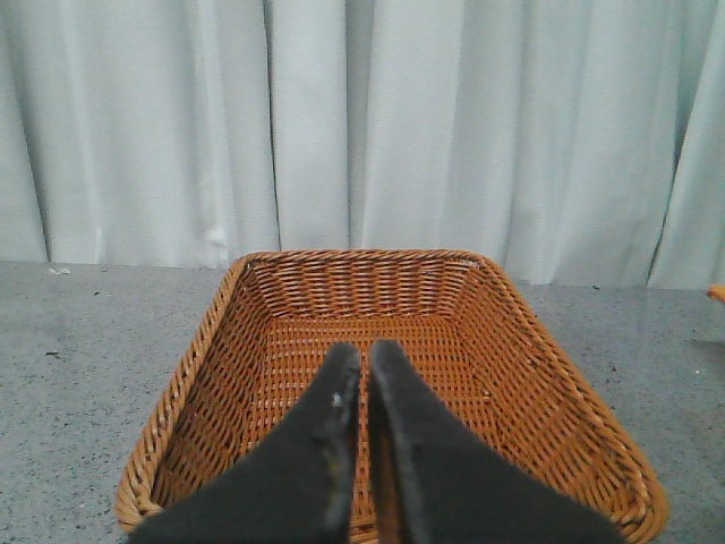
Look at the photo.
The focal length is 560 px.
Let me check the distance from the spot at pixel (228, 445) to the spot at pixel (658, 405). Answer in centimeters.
32.0

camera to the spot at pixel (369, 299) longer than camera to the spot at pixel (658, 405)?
yes

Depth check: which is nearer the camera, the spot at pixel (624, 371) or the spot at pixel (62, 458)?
spot at pixel (62, 458)

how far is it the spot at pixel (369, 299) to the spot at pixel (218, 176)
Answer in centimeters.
23.0

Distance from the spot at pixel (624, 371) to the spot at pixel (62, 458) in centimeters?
42.8

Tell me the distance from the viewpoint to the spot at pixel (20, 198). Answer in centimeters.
64.7

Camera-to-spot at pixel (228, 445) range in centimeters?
34.1

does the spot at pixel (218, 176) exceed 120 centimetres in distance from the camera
no

